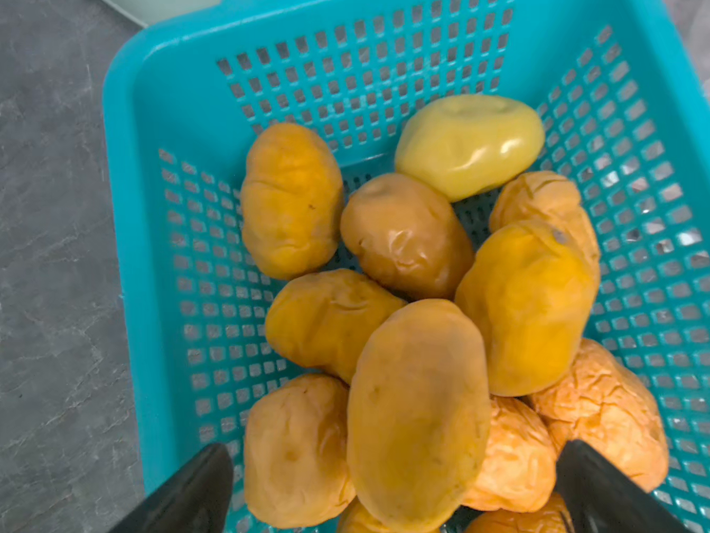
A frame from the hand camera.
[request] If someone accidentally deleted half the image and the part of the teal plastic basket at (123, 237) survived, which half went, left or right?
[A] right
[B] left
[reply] [A]
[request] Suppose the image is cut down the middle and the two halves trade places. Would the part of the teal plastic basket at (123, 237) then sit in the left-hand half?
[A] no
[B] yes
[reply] [A]
